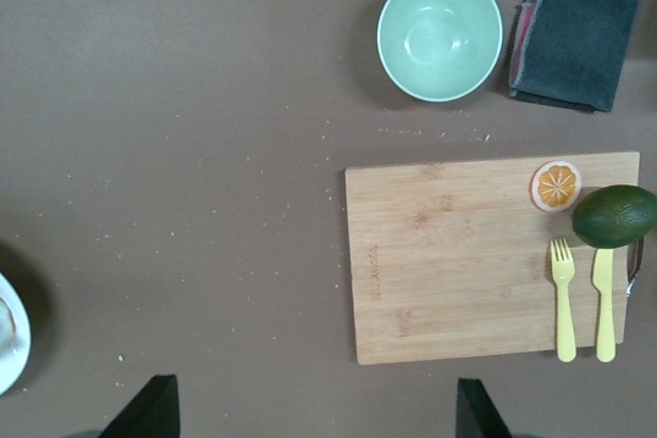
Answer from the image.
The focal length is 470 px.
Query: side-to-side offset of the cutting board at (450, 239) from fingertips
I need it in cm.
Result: Taken left-right from the claw, the cutting board at (450, 239) is located 12.3 cm to the right.
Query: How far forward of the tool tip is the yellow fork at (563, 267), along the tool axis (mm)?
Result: The forward offset of the yellow fork at (563, 267) from the gripper's fingertips along the tool axis is 366 mm.
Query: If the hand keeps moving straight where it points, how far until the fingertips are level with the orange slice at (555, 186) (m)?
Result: Along the tool axis, the orange slice at (555, 186) sits beyond the tool tip by 0.361 m.
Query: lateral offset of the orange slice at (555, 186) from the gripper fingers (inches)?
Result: Lining my fingers up with the orange slice at (555, 186) takes a sideways move of 9.3 in to the right.
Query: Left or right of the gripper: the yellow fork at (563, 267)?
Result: To line up with the yellow fork at (563, 267), the gripper must shift right.
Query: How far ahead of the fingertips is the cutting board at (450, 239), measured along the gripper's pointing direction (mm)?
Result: Along the gripper's pointing direction, the cutting board at (450, 239) lies ahead of the fingertips by 369 mm.
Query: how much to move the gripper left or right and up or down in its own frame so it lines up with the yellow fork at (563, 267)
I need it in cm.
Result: To line the gripper up with the yellow fork at (563, 267) in its own frame, it should move 25.2 cm to the right and 4.0 cm down.
